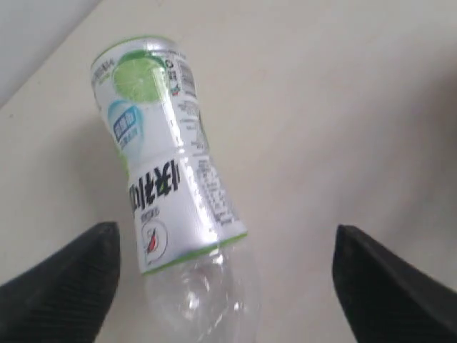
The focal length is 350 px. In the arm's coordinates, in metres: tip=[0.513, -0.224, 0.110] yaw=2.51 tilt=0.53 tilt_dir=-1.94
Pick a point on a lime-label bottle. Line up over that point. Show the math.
Lime-label bottle: pixel (175, 201)
Spot straight below the gripper: (258, 229)
Gap right in the picture ≈ -0.042 m
Gap up in the picture ≈ 0.018 m
Picture right, in the arm's axes = (cos(yaw), sin(yaw)) = (cos(2.51), sin(2.51)) = (-0.807, 0.590)
Picture up, in the arm's axes = (-sin(yaw), cos(yaw)) = (-0.590, -0.807)
Move = gap right × picture right + gap up × picture up = -0.042 × (-0.807, 0.590) + 0.018 × (-0.590, -0.807) = (0.023, -0.039) m
New position = tip + move = (0.513, -0.224) + (0.023, -0.039) = (0.536, -0.263) m
Distance to move = √(0.023² + (-0.039)²) = 0.045 m
Lined up before moving (within 0.02 m)? 0.045 ≥ 0.02, so no
